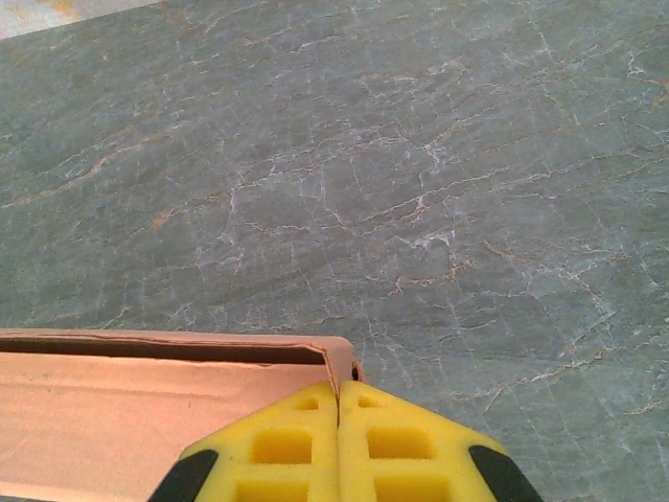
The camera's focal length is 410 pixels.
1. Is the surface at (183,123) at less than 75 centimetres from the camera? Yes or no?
Yes
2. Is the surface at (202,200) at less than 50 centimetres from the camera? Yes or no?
Yes
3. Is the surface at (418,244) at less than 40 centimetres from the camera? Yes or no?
Yes
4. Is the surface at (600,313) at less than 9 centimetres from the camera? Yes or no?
No
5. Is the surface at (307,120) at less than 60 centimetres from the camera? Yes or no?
Yes
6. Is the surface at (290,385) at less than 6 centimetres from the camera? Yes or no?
No
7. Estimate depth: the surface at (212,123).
35.7 centimetres
